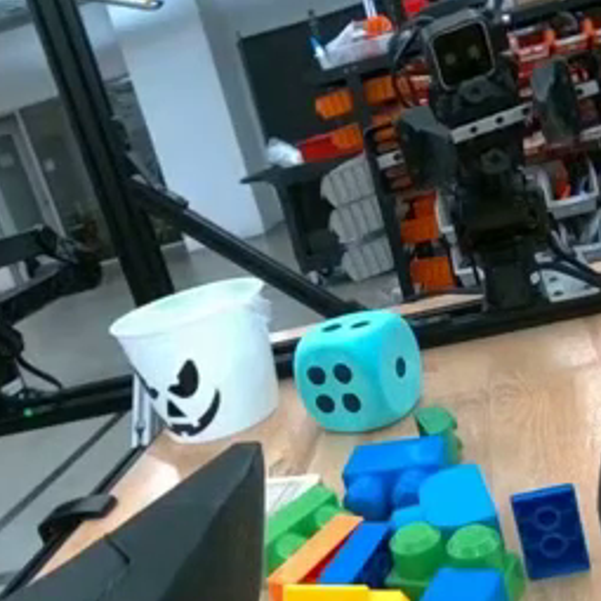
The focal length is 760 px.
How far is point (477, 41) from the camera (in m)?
0.581
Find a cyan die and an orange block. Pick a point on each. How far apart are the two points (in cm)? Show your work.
Cyan die: pixel (359, 352), depth ≈ 59.5 cm
Orange block: pixel (302, 566), depth ≈ 39.5 cm
Gap across the image ≈ 11.3 cm
Depth gap = 59.5 - 39.5 = 20.0 cm
Distance = sqrt(gap across the image^2 + depth gap^2) = sqrt(11.3^2 + 20.0^2) = 23.0 cm
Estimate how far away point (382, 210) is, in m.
2.885
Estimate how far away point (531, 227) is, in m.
0.728
